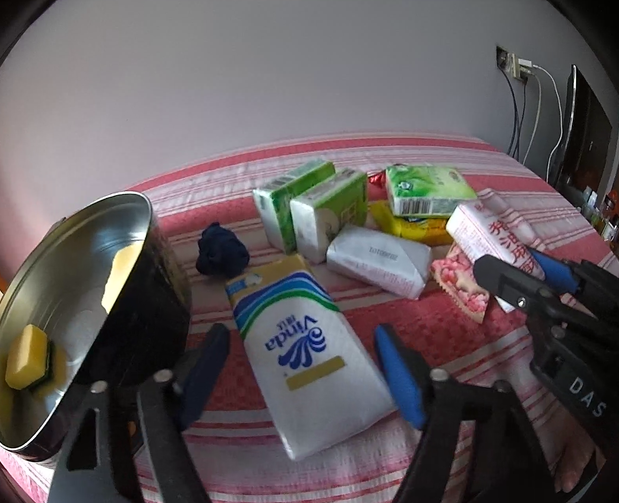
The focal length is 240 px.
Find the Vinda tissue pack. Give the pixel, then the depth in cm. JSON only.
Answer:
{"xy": [308, 350], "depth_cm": 9.9}

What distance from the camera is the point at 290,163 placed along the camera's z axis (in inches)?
13.20

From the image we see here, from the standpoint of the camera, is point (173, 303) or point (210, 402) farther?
point (173, 303)

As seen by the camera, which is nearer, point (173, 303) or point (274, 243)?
point (173, 303)

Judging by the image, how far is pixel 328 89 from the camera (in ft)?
1.231

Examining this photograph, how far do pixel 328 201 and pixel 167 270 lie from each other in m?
0.109

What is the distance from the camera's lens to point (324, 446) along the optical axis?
0.230 ft

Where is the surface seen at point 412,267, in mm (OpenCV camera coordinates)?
(63, 9, 139)

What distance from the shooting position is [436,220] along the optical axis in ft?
0.571

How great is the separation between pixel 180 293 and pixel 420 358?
0.469 ft

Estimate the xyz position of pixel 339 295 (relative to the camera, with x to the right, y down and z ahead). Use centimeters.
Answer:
(1.9, 2.8, 15.5)

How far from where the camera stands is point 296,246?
7.13 inches

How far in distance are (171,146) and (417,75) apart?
51.0cm

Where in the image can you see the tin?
(91, 306)

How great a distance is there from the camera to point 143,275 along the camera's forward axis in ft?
0.321

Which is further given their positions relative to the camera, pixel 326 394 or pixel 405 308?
pixel 405 308

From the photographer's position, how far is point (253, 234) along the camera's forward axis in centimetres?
21.2

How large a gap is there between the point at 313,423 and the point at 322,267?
113 mm

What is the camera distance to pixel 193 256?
0.660ft
